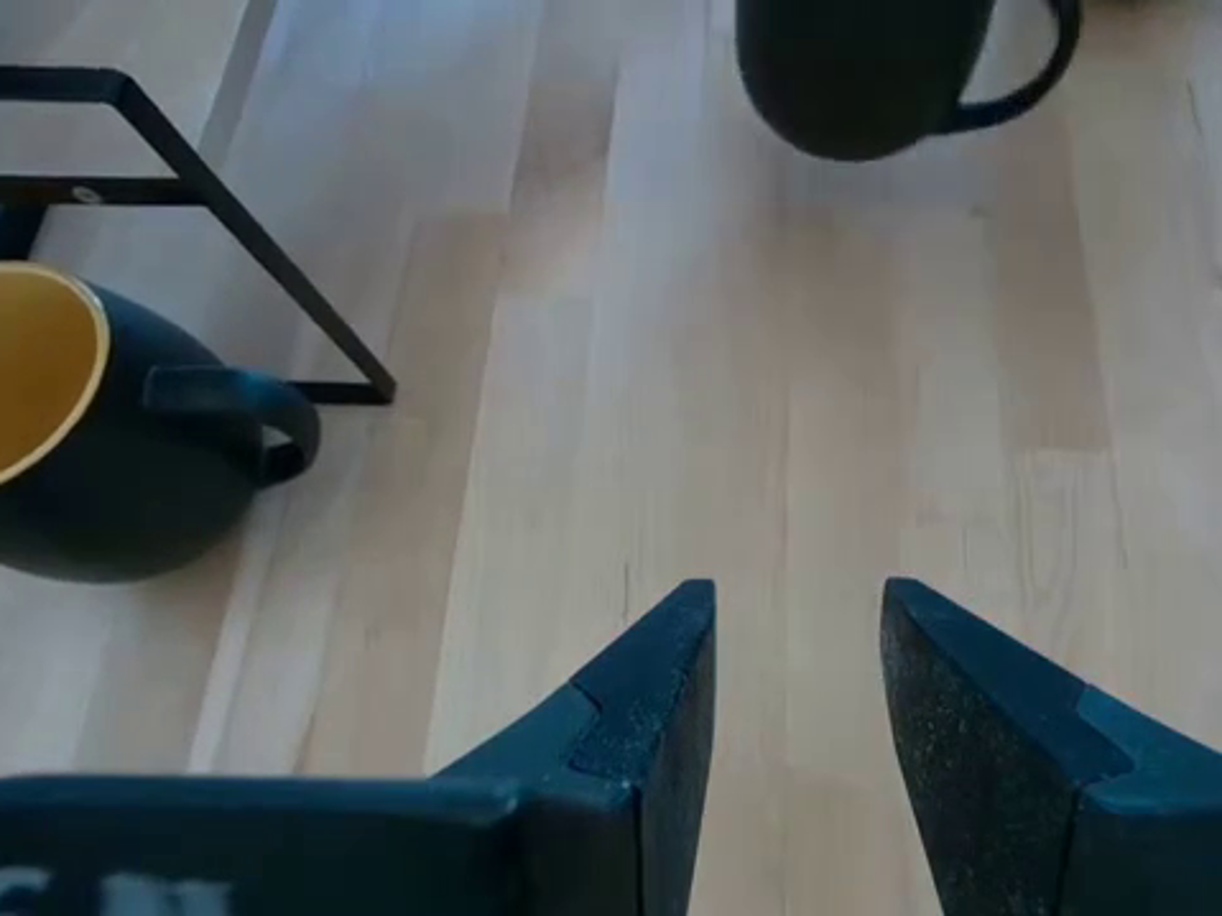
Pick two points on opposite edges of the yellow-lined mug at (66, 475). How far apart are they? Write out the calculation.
Actual span ~ 9.8 cm
Endpoints: (29, 570), (135, 304)
Span in the image = sqrt((135 - 29)**2 + (570 - 304)**2) = 286 px
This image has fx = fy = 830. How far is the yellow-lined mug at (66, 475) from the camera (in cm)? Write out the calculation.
Depth = focal length * actual span / span in the image = 830 * 9.8 / 286 = 28.4 cm
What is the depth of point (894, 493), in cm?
35.2
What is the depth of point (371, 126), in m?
0.435
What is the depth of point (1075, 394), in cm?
36.7
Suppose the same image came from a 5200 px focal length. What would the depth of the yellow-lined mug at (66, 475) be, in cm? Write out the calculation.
Depth = focal length * actual span / span in the image = 5200 * 9.8 / 286 = 178.2 cm
